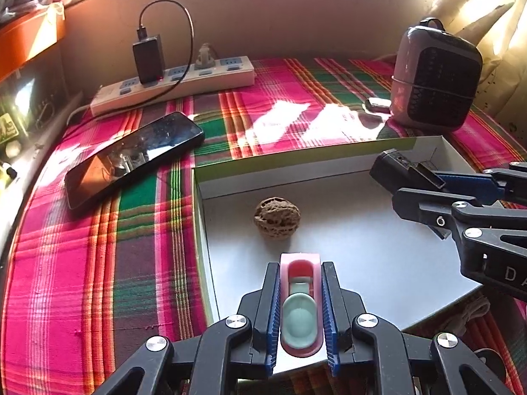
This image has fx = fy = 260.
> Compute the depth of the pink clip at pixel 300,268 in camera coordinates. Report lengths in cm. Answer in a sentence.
Relative to the camera, the pink clip at pixel 300,268 sits at a depth of 11.1 cm.
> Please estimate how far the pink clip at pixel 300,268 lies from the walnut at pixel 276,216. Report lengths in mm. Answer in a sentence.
Going straight from the pink clip at pixel 300,268 to the walnut at pixel 276,216 covers 64 mm.
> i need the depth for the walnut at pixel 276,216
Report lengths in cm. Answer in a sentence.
Seen from the camera, the walnut at pixel 276,216 lies at a depth of 17.0 cm.
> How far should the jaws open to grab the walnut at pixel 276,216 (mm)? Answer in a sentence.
From the image, the width of the walnut at pixel 276,216 is estimated at 30 mm.
